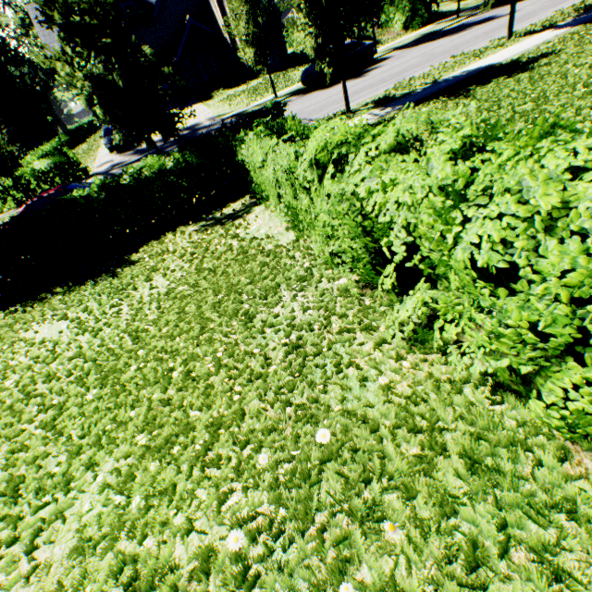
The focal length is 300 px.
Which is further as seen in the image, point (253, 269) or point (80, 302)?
point (80, 302)

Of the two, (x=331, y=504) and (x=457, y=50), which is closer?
(x=331, y=504)

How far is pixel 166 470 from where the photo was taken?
2.36 meters

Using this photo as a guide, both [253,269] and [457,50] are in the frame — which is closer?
[253,269]

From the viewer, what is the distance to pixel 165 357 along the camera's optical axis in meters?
3.73

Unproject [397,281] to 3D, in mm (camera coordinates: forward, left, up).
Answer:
(3303, -1130, 160)

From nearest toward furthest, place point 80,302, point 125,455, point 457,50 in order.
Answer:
point 125,455 → point 80,302 → point 457,50

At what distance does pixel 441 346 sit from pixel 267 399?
153cm

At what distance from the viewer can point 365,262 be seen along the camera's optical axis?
3053 millimetres

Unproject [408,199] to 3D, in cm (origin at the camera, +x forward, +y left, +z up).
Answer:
(196, -74, 64)

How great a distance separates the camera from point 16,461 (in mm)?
2928

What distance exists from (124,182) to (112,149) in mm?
19251

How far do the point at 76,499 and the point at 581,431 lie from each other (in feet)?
11.4

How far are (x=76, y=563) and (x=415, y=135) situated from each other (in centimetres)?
442

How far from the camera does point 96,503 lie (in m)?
2.35

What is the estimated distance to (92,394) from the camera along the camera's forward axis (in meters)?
3.60

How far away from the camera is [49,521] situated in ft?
7.51

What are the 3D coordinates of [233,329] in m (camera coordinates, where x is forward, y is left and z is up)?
(3.67, 0.77, -0.42)

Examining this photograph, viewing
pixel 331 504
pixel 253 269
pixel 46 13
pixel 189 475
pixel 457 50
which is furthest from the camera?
pixel 457 50

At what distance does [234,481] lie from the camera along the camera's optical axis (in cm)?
208

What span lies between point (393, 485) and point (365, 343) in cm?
138

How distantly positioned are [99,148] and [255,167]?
28.1 m

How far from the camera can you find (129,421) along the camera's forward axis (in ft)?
9.76
